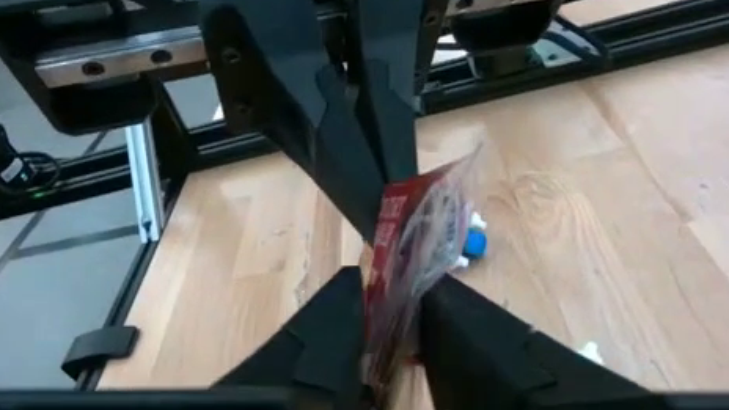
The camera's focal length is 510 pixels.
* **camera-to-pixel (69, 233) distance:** 2230 millimeters
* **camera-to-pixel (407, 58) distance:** 145 millimeters
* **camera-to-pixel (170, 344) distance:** 374 millimeters
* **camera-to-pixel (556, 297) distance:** 321 millimeters
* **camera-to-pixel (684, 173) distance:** 372 millimeters
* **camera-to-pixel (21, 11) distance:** 138 millimeters
